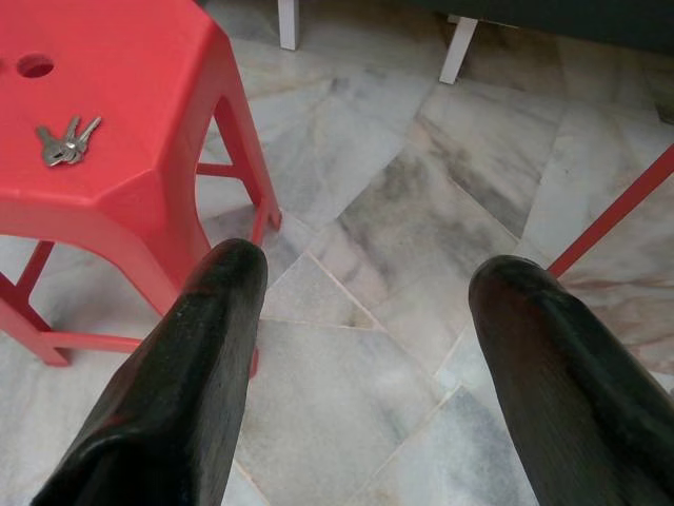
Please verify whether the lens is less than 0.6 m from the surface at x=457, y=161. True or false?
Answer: False
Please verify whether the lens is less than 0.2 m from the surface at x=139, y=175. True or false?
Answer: False
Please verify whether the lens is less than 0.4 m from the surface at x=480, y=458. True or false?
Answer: False
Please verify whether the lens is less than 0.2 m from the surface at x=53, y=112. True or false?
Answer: False
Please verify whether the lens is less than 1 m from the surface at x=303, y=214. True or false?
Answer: True
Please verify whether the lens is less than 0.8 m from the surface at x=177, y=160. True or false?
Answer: True
